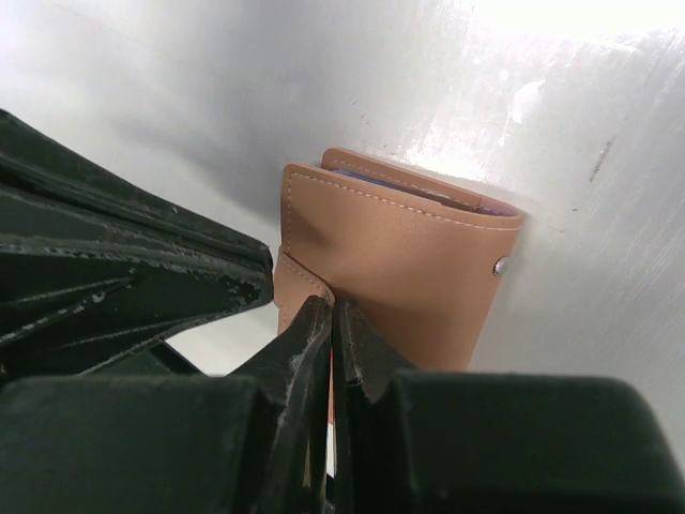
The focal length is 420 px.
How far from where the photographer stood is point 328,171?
140 millimetres

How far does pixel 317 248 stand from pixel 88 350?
0.077 m

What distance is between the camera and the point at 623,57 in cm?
10.3

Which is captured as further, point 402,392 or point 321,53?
point 321,53

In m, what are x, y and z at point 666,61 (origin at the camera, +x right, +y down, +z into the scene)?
(0.078, -0.046, 0.099)

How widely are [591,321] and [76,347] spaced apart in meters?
0.152

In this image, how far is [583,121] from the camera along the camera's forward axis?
0.112 metres

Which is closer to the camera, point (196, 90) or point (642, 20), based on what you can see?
point (642, 20)

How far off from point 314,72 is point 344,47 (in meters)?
0.014

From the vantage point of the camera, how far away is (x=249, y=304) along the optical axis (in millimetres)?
126

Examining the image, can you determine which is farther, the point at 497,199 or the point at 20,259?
the point at 497,199

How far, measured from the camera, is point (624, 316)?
0.122 metres

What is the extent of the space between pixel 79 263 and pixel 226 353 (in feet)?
0.475

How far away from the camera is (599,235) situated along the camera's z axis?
0.118 meters

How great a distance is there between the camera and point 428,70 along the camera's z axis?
12.8 centimetres

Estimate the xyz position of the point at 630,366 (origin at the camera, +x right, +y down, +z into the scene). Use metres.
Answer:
(0.088, 0.034, 0.126)

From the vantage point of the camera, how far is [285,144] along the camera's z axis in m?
0.165
